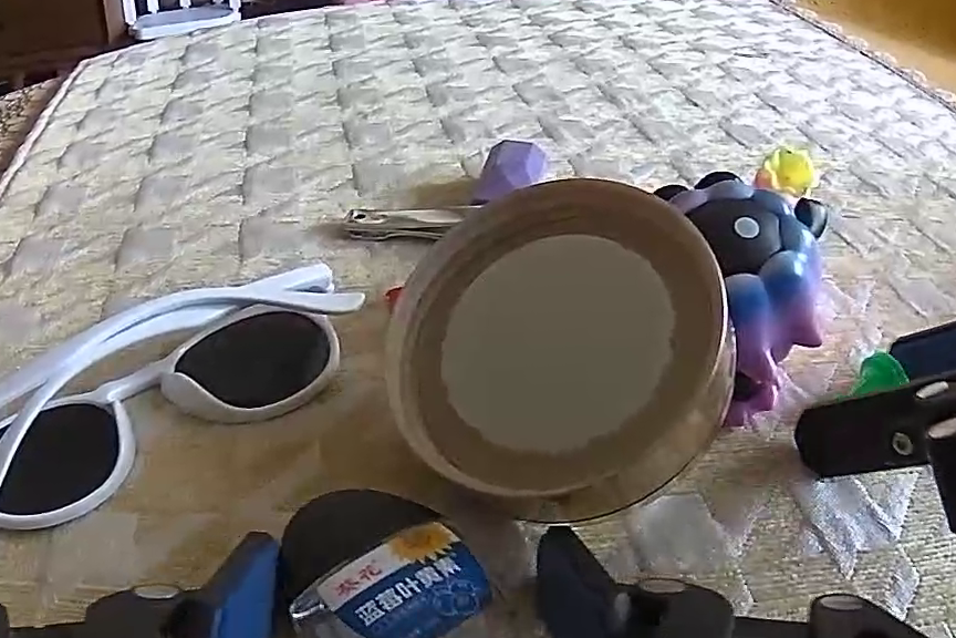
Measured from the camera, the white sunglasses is 0.188 meters away.
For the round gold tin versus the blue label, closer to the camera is the blue label.
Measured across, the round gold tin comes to 0.075 meters.
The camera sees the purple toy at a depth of 0.184 meters.
